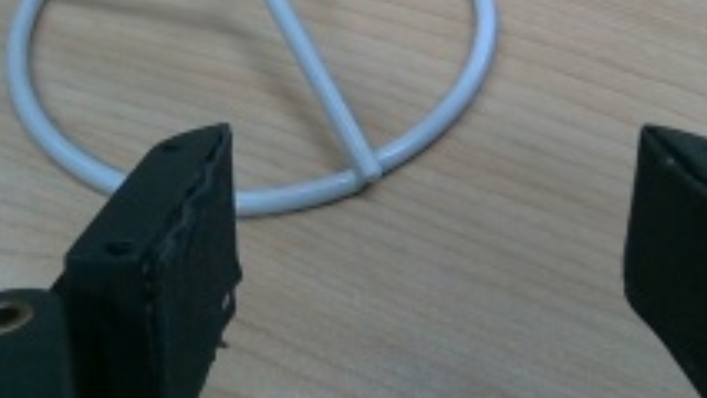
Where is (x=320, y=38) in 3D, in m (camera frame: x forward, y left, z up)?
(0.199, 0.009, 0.045)

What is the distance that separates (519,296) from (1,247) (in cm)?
11.4

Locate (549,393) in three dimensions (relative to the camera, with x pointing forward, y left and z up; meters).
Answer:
(0.143, -0.038, -0.037)

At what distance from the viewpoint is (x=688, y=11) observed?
203 mm

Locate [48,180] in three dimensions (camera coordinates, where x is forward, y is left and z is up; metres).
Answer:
(0.173, 0.072, 0.005)

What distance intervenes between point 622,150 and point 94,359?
0.141 m

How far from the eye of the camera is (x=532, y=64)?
0.192 metres

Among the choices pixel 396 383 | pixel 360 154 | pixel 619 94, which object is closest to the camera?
pixel 396 383

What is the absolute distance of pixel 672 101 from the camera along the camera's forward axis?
0.604ft

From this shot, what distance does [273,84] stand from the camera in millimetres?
190

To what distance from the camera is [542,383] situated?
0.472ft

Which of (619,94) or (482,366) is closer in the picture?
(482,366)

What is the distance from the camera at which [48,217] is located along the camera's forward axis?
16.7 centimetres

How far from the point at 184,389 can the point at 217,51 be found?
135 millimetres

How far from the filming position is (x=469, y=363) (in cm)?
14.6

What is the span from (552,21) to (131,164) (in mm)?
121

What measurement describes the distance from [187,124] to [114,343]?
0.390ft

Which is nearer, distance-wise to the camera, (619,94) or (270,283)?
(270,283)

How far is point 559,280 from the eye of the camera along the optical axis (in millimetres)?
156

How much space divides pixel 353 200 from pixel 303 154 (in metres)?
0.018

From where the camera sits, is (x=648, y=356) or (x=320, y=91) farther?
(x=320, y=91)

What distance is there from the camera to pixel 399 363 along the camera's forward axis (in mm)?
147

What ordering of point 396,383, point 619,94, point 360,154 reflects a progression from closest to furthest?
1. point 396,383
2. point 360,154
3. point 619,94
